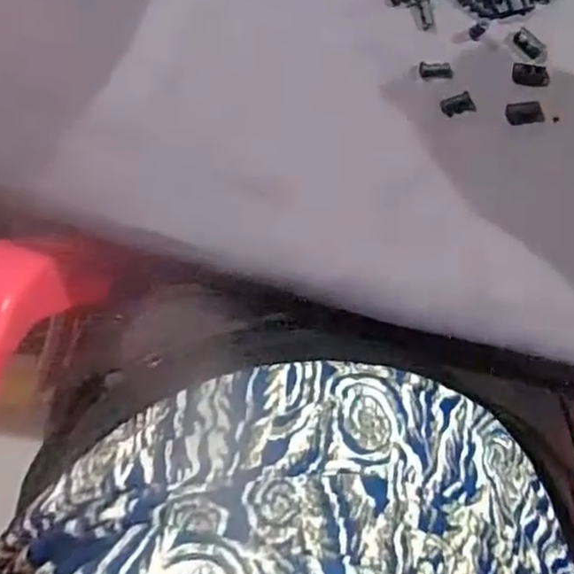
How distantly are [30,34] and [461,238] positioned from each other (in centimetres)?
25.0

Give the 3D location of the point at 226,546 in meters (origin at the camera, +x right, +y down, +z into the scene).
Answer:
(-0.020, 0.096, 0.258)

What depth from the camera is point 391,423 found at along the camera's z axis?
318 mm

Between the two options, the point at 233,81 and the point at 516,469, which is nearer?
the point at 233,81

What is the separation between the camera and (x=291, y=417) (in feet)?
1.046

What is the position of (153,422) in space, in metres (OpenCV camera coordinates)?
(-0.065, 0.066, 0.346)

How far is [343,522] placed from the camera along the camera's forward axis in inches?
11.05

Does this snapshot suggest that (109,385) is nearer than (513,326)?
No

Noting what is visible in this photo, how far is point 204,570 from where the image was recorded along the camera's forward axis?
246 mm

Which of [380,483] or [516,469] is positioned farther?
[516,469]

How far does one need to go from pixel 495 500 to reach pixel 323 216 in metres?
0.173

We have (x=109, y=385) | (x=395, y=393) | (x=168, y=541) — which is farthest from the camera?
(x=109, y=385)

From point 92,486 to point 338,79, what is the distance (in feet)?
0.780

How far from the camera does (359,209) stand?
1.034 ft

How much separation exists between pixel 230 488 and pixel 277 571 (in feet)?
0.193

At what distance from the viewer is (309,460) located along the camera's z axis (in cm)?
31.1

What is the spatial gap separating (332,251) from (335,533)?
13.0cm

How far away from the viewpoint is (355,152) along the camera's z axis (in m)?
0.311

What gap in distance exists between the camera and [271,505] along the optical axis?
0.960 feet

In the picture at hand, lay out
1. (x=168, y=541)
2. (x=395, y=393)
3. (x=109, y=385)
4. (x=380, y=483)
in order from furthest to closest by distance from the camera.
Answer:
(x=109, y=385), (x=395, y=393), (x=380, y=483), (x=168, y=541)

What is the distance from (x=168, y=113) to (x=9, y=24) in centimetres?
9.4

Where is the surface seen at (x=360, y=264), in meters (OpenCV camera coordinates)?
(0.040, -0.013, 0.320)

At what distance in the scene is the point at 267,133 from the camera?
0.311 m
